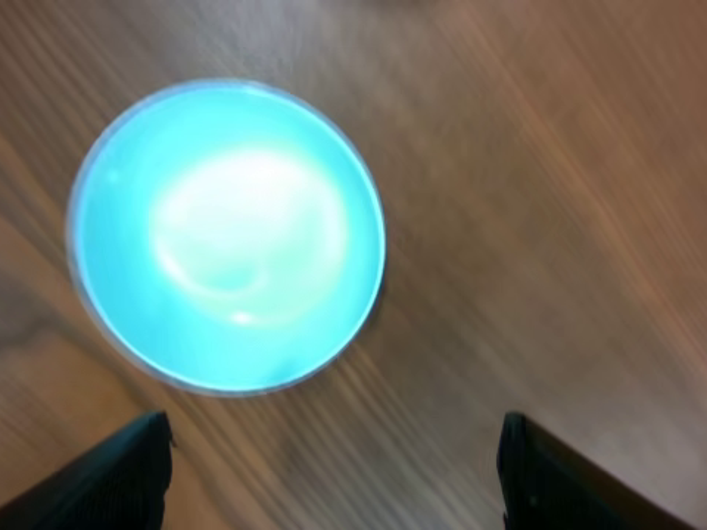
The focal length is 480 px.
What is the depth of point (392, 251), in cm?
24.2
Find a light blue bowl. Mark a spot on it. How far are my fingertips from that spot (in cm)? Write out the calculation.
Where the fingertips would meet: at (334, 435), depth ~ 9.5 cm
Light blue bowl: at (227, 237), depth ~ 23.9 cm
Ahead = object depth - fingertip depth = 23.9 - 9.5 = 14.4 cm
Right of the fingertips ~ -5.5 cm
Down from the fingertips ~ -4.8 cm
Straight-line distance = sqrt(ahead**2 + right**2 + down**2) = sqrt(14.4**2 + (-5.5)**2 + (-4.8)**2) = 16.1 cm
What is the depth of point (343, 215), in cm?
23.3
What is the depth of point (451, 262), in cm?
24.3
